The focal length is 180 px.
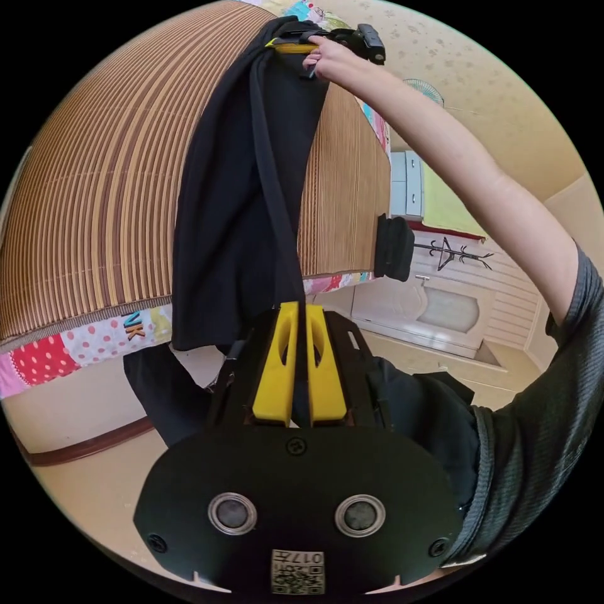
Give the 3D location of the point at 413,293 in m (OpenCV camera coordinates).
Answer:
(1.842, -0.245, 2.668)

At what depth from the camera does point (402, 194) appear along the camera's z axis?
6.048 ft

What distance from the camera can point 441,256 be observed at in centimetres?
221.5

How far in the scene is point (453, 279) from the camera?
7.301 feet

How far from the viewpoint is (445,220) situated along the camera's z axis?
1.773 m

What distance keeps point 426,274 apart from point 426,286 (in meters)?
0.212

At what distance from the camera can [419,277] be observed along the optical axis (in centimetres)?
253.3

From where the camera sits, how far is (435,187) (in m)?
1.660

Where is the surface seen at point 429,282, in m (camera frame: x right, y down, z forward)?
(2.058, -0.424, 2.472)

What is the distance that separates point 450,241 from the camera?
203.1 cm

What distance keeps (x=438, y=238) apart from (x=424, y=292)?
91.7cm

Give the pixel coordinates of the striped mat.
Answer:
(94,188)

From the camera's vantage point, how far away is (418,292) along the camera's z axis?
2.624 meters
